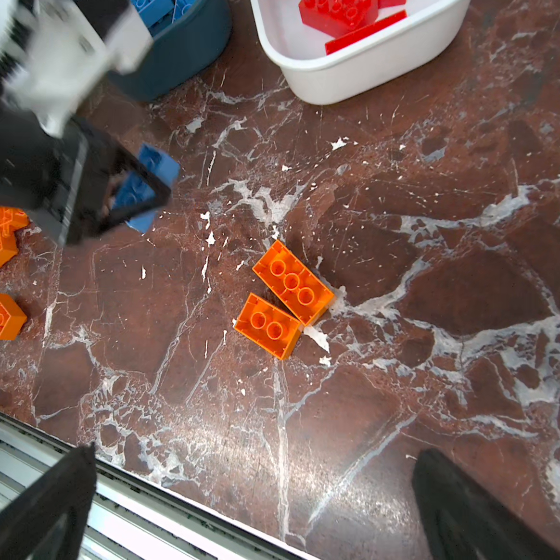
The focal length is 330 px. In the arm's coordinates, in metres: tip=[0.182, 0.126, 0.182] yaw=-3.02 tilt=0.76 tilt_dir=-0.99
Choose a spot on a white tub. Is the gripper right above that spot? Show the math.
White tub: at (324, 79)
Spot straight below the gripper: (333, 388)
Error right in the picture: about 0.012 m (as if seen from straight overhead; perspective puts the point's pixel left of the landing spot)
Error up in the picture: about 0.221 m
Picture right, in the arm's axes = (cos(yaw), sin(yaw)) = (cos(-3.02), sin(-3.02)) = (-0.993, -0.121)
Picture up, in the arm's axes = (-sin(yaw), cos(yaw)) = (0.121, -0.993)
Move = error right * picture right + error up * picture up = 0.012 * (-0.993, -0.121) + 0.221 * (0.121, -0.993) = (0.015, -0.221) m
Goal = tip + move = (0.182, 0.126) + (0.015, -0.221) = (0.197, -0.095) m
Distance to move = sqrt(0.015^2 + (-0.221)^2) = 0.222 m
Lined up (within 0.02 m)? 0.222 >= 0.02, so no
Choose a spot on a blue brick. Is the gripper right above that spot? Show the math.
Blue brick: at (167, 167)
Spot straight below the gripper: (333, 388)
Error right in the picture: about -0.118 m
Error up in the picture: about 0.169 m
Picture right, in the arm's axes = (cos(yaw), sin(yaw)) = (cos(-3.02), sin(-3.02)) = (-0.993, -0.121)
Picture up, in the arm's axes = (-sin(yaw), cos(yaw)) = (0.121, -0.993)
Move = error right * picture right + error up * picture up = -0.118 * (-0.993, -0.121) + 0.169 * (0.121, -0.993) = (0.138, -0.154) m
Goal = tip + move = (0.182, 0.126) + (0.138, -0.154) = (0.320, -0.028) m
Distance to move = sqrt(0.138^2 + (-0.154)^2) = 0.207 m
Lined up (within 0.02 m)? 0.207 >= 0.02, so no
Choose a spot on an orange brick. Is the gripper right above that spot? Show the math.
Orange brick: at (279, 269)
Spot straight below the gripper: (333, 388)
Error right in the picture: about -0.037 m
Error up in the picture: about 0.090 m
Picture right, in the arm's axes = (cos(yaw), sin(yaw)) = (cos(-3.02), sin(-3.02)) = (-0.993, -0.121)
Picture up, in the arm's axes = (-sin(yaw), cos(yaw)) = (0.121, -0.993)
Move = error right * picture right + error up * picture up = -0.037 * (-0.993, -0.121) + 0.090 * (0.121, -0.993) = (0.048, -0.085) m
Goal = tip + move = (0.182, 0.126) + (0.048, -0.085) = (0.230, 0.041) m
Distance to move = sqrt(0.048^2 + (-0.085)^2) = 0.098 m
Lined up (within 0.02 m)? 0.098 >= 0.02, so no
